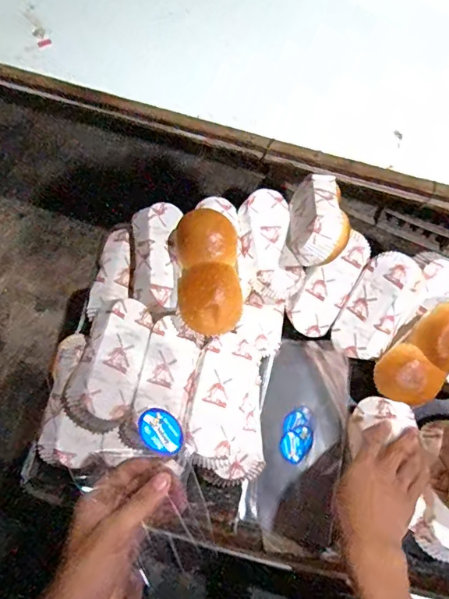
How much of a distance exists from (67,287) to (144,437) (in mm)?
573

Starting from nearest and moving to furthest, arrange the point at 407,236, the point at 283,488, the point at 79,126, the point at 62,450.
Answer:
the point at 62,450 < the point at 283,488 < the point at 79,126 < the point at 407,236

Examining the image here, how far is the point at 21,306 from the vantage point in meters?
0.82

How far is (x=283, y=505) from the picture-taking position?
1.787 ft

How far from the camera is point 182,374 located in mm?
516

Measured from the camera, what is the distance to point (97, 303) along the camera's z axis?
0.56 meters

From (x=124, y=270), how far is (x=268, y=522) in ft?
1.16

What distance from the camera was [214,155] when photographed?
905mm

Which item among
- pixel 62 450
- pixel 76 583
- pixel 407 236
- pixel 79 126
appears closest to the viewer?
pixel 76 583

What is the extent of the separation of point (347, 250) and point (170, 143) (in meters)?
0.47

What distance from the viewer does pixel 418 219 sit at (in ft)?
2.75

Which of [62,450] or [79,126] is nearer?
[62,450]

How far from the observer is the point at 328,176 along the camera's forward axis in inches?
22.84

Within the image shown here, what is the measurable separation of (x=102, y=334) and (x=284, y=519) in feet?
1.00

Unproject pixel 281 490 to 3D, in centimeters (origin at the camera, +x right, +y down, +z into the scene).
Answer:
(6.9, 23.1, 55.3)

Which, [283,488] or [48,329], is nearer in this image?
[283,488]

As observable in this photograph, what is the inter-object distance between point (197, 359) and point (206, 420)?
0.07m

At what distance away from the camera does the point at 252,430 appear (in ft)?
1.77

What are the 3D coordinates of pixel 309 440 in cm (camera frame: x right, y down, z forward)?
(10.8, 17.8, 57.5)

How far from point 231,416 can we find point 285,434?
12.2 centimetres

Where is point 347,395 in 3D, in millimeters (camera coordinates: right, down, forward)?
(157, 123, 581)

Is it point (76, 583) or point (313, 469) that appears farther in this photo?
point (313, 469)

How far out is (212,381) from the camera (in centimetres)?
50.7
